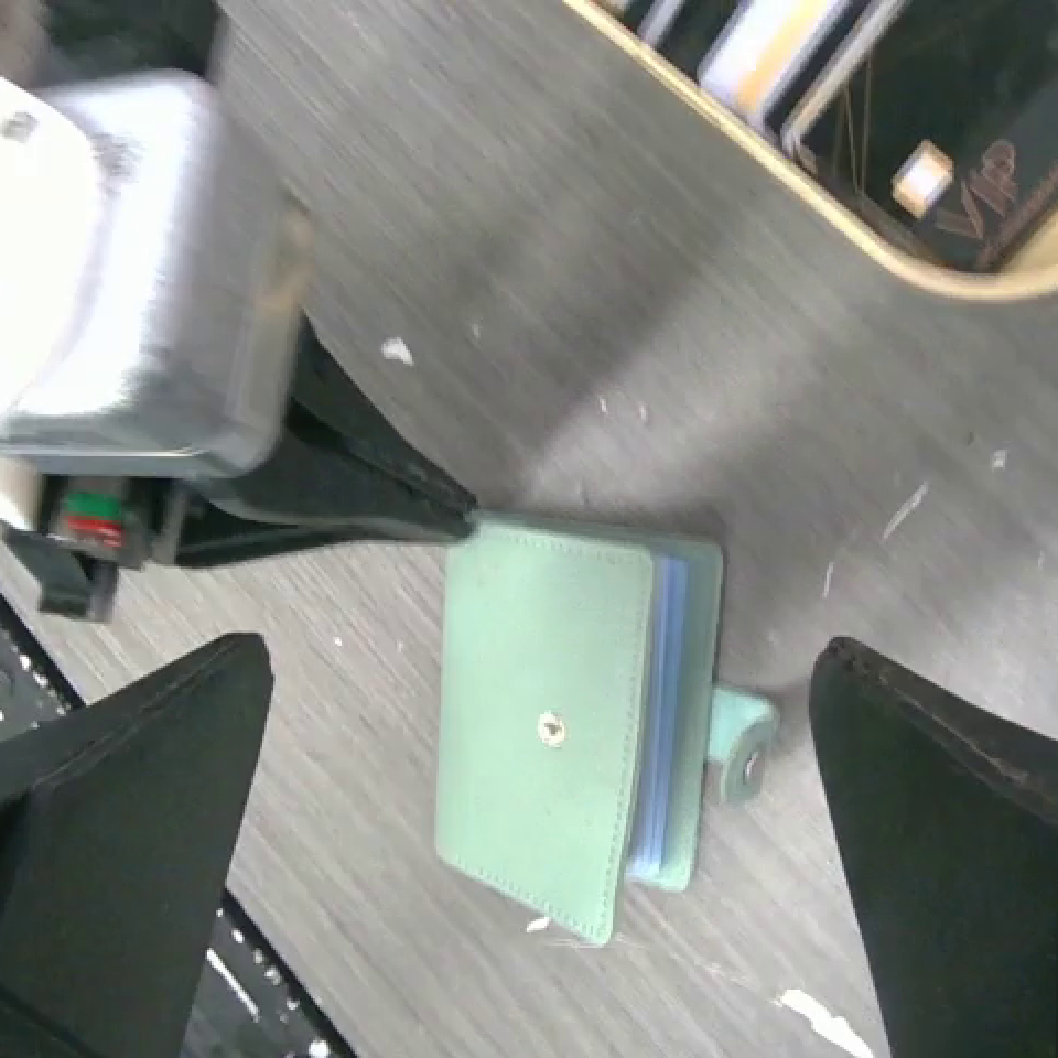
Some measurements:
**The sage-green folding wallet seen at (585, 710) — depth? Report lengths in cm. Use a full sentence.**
The distance from the camera to the sage-green folding wallet seen at (585, 710) comes out to 24.5 centimeters.

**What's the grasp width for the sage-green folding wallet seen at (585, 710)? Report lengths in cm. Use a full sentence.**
To fit around the sage-green folding wallet seen at (585, 710), the fingers should spread 9.4 centimeters.

